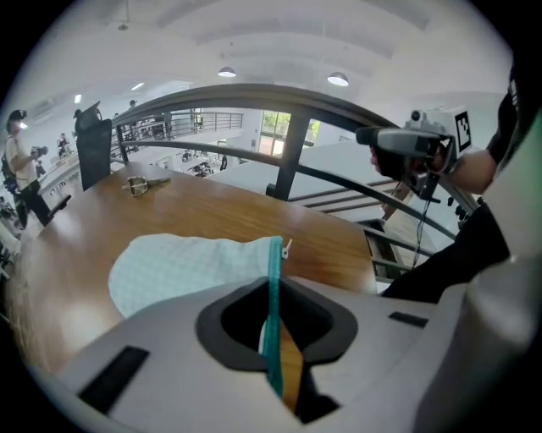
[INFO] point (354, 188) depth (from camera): 40.5 centimeters.
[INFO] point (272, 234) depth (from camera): 24.3 centimeters.
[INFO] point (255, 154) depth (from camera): 43.5 centimeters.
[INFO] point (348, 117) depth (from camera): 26.4 centimeters.
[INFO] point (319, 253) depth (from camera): 22.5 centimeters.
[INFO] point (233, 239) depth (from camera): 21.7 centimeters.
